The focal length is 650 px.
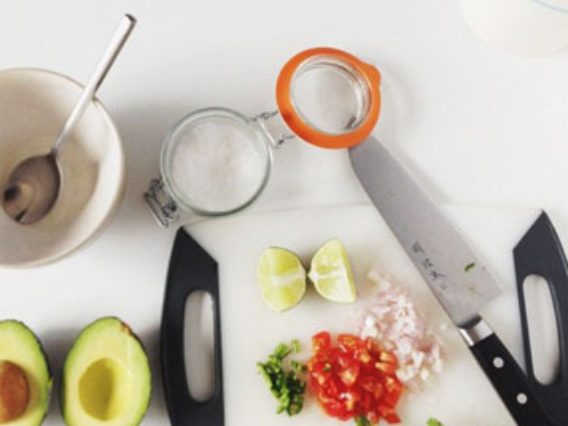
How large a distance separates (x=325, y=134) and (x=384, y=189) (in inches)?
3.6

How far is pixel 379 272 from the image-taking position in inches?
28.6

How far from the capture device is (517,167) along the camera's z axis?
758mm

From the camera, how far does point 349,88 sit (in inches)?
28.8

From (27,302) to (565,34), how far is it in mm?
644

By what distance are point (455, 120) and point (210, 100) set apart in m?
0.28

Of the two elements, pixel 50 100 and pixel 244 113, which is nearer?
pixel 50 100

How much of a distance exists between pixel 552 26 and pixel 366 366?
400 mm

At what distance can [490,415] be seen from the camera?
724mm

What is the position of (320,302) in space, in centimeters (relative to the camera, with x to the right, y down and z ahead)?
(4, 10, 72)

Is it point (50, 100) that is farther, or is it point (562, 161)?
point (562, 161)

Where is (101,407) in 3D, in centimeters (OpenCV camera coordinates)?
(-19, 20, 65)

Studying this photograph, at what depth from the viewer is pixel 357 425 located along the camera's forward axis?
2.22ft

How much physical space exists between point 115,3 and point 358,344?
18.2 inches

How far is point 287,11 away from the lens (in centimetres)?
75

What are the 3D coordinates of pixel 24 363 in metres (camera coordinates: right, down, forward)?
(-0.25, 0.15, 0.63)

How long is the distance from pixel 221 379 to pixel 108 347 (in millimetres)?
131

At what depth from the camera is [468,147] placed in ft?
2.47

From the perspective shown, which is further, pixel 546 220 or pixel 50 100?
pixel 546 220

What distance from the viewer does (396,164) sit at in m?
0.72

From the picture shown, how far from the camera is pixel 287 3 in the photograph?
2.46ft
